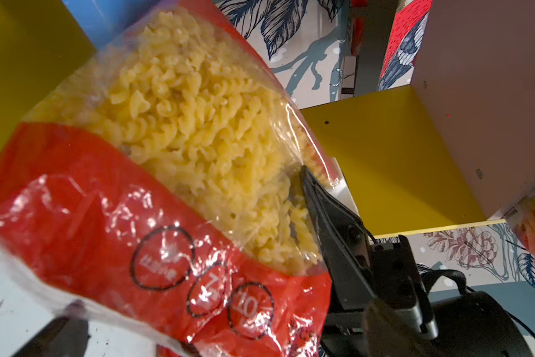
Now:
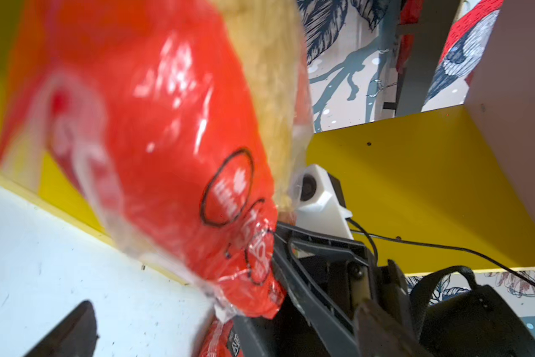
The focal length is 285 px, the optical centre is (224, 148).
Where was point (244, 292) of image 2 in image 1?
moved
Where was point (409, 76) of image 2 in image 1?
[362, 59]
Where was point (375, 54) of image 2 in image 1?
[336, 43]
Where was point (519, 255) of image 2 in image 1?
[454, 215]
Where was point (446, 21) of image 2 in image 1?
[391, 8]
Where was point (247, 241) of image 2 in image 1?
moved
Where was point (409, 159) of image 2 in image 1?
[362, 135]
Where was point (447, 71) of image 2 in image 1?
[402, 61]
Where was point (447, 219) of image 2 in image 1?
[395, 187]
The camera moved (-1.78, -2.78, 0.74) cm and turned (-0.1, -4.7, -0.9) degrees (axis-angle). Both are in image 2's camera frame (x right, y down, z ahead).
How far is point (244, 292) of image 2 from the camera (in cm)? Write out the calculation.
Match in image 1: it moved, so can't triangulate
Depth by eye: about 11.0 cm
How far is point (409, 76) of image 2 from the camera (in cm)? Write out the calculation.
Match in image 1: (362, 59)
Lens distortion: small, but non-square pixels can throw off triangulation
Depth by eye: about 41.9 cm
